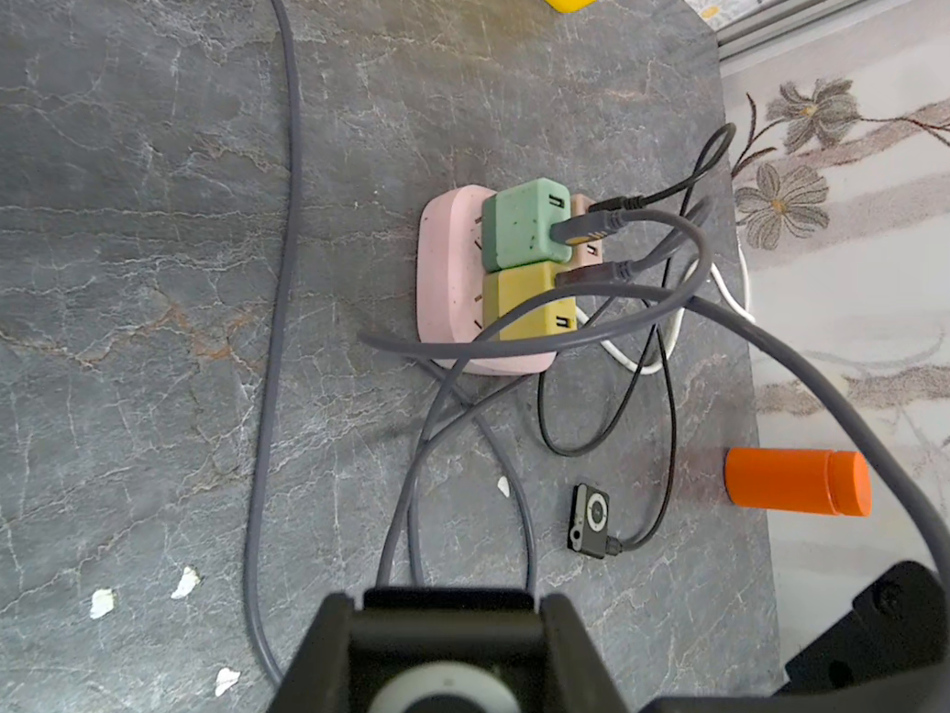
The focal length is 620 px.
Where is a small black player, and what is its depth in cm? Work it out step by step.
Position in the image: (589, 520)
Endpoints: (582, 484), (594, 557)
Size in the image = sqrt((594 - 582)^2 + (557 - 484)^2) = 74 px
Physical size ≈ 4.8 cm
Distance = focal length * physical size / size in the image = 620 * 4.8 / 74 = 40.2 cm
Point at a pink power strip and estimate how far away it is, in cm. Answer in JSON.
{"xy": [447, 277], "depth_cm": 33.4}
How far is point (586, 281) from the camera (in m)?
0.291
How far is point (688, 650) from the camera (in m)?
0.508
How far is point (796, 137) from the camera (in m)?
0.769
